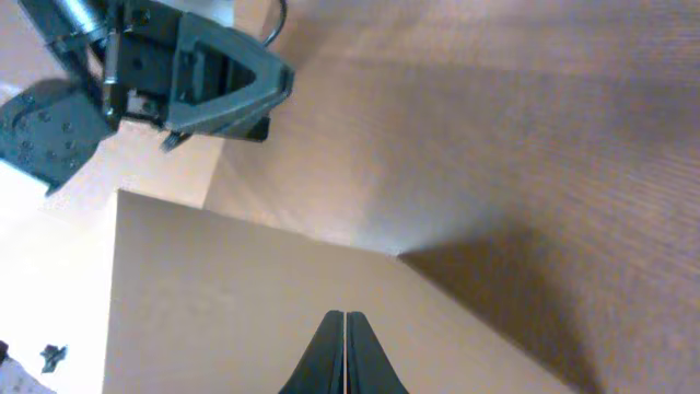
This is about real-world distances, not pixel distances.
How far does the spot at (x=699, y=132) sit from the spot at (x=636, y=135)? About 0.026 m
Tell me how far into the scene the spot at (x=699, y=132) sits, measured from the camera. About 0.185 m
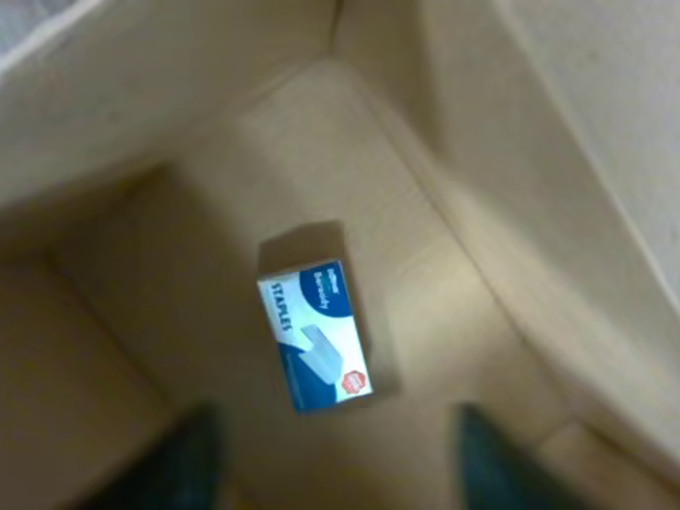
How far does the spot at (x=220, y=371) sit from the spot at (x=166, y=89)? About 0.111 m
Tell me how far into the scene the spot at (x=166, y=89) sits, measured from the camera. About 0.112 m
